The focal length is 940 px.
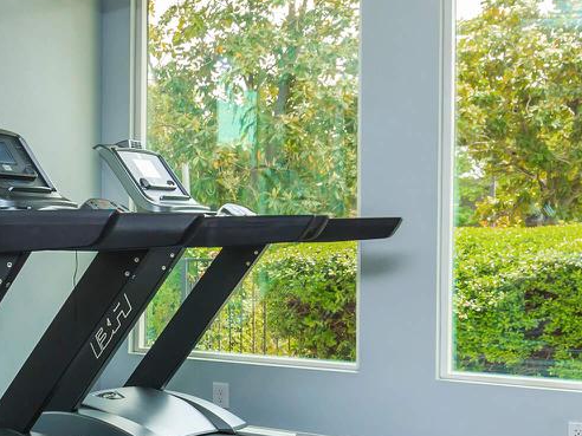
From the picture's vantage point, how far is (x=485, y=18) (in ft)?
14.8

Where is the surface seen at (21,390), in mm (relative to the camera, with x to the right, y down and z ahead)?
(-1023, 659, 3539)

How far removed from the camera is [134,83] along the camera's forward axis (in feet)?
17.5

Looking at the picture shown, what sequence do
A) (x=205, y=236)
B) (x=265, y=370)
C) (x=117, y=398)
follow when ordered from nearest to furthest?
(x=205, y=236)
(x=117, y=398)
(x=265, y=370)

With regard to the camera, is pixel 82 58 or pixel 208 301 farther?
pixel 82 58

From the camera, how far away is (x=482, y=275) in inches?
179

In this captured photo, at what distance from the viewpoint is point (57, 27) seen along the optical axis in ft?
16.5

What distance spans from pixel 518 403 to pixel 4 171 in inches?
96.4

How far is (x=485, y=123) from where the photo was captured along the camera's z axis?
14.8 ft

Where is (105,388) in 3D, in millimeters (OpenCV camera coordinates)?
(-1065, 976, 5397)

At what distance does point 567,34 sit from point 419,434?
1939 mm

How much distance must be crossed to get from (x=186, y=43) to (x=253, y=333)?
1.66 meters

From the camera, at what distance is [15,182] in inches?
136

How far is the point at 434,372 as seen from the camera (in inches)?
178

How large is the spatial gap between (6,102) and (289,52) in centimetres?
151

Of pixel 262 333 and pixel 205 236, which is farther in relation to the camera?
pixel 262 333

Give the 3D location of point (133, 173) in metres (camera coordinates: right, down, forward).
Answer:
(-0.68, -0.19, 3.98)

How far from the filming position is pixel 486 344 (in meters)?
4.52

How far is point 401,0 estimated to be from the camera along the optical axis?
4.57 meters

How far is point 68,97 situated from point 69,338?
202 cm

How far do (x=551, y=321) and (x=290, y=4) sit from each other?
2.02 metres

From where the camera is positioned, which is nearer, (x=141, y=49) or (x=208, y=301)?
(x=208, y=301)

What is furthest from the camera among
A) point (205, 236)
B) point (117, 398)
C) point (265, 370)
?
point (265, 370)
